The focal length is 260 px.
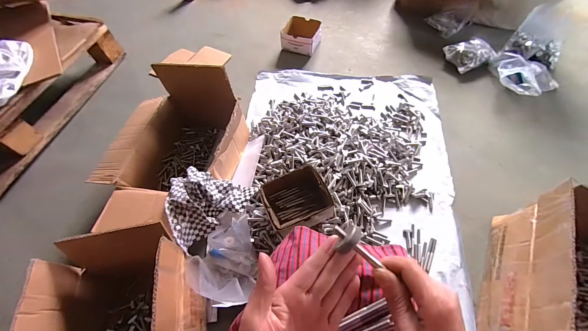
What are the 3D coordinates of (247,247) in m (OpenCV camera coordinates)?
(-0.122, 0.217, 0.700)

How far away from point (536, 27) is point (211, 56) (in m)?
1.34

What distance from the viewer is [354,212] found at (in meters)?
0.76

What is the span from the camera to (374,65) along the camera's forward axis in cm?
114.3

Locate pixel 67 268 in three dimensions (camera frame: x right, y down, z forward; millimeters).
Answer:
(-479, 218, 560)

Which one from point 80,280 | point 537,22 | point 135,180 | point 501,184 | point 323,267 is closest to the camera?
point 323,267

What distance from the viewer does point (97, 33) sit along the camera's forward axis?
1.11 m

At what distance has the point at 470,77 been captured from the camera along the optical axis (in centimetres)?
110.4

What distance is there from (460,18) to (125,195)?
61.16 inches

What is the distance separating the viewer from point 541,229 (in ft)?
1.89

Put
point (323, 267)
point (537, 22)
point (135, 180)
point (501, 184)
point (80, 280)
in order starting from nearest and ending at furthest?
point (323, 267) < point (80, 280) < point (135, 180) < point (501, 184) < point (537, 22)

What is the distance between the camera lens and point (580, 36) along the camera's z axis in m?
1.29

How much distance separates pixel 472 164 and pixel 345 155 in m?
0.43

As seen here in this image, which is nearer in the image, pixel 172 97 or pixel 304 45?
pixel 172 97

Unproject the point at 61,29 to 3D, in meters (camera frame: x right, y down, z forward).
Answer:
(-0.935, -0.548, 1.062)

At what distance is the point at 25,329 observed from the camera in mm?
441

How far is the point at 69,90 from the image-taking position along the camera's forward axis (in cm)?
113.5

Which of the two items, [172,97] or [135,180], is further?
[172,97]

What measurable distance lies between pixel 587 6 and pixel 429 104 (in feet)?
4.16

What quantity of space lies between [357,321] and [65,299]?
23.32 inches

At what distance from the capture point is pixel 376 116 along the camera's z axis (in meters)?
0.99

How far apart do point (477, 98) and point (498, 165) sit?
287mm

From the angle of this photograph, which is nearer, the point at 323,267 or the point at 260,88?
the point at 323,267
